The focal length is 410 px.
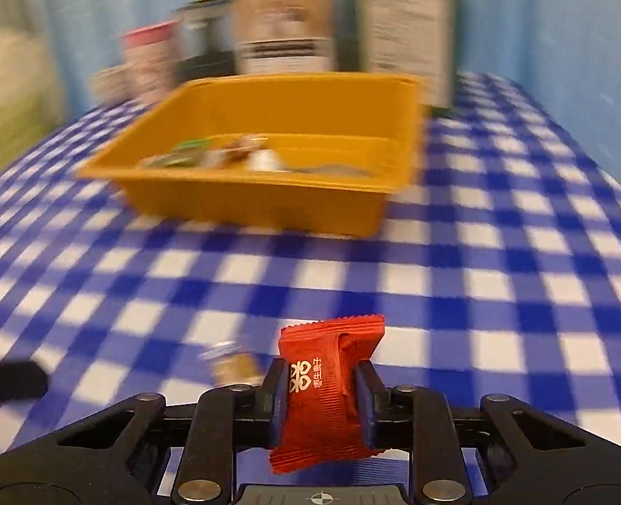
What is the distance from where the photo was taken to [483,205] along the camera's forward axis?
0.324 metres

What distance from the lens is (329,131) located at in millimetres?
432

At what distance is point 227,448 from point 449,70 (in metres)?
0.479

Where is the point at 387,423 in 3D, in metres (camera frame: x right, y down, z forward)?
(0.018, 0.039, 0.089)

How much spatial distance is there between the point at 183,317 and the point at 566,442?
0.764 feet

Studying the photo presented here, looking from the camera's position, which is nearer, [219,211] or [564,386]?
[564,386]

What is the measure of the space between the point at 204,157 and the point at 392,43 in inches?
10.50

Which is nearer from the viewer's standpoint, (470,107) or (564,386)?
(564,386)

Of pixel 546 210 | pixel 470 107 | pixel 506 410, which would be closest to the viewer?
pixel 506 410

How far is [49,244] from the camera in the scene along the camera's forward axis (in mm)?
340

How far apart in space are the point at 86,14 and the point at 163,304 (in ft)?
4.095

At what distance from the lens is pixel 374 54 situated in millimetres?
443

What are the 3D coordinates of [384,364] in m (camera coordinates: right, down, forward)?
(0.040, 0.060, 0.215)

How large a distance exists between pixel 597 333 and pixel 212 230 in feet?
0.948

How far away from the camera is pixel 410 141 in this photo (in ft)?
0.919

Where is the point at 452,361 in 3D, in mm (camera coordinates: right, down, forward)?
(76, 58, 211)

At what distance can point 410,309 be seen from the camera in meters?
0.244

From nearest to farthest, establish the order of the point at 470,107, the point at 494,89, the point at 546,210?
the point at 546,210
the point at 470,107
the point at 494,89

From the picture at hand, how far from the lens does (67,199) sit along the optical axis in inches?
16.03

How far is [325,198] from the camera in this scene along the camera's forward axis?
0.276 m

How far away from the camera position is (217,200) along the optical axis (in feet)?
1.013

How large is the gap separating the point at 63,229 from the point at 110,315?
15.8 cm
